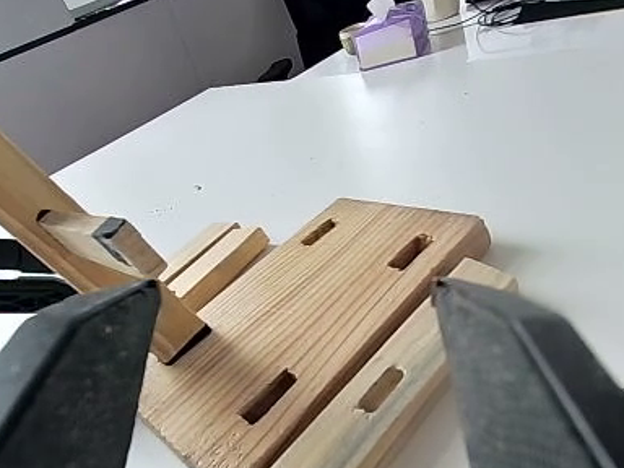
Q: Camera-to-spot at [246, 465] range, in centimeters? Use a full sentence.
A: The depth of the spot at [246, 465] is 21.9 centimetres.
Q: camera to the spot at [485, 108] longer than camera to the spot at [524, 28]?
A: No
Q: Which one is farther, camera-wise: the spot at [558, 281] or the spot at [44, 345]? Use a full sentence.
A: Measured from the camera, the farther of the spot at [558, 281] and the spot at [44, 345] is the spot at [558, 281].
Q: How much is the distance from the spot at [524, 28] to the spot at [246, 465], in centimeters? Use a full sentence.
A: The spot at [524, 28] and the spot at [246, 465] sit about 70.5 centimetres from each other.
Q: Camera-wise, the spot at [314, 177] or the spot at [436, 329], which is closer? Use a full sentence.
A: When the spot at [314, 177] and the spot at [436, 329] are compared by distance to the camera, the closer is the spot at [436, 329].
